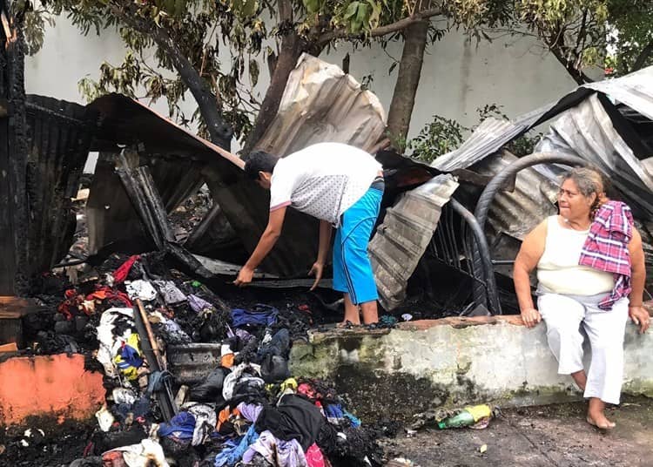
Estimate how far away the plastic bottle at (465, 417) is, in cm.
341.6
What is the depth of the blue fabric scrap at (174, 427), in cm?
280.1
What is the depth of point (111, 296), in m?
3.572
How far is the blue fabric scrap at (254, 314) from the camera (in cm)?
391.0
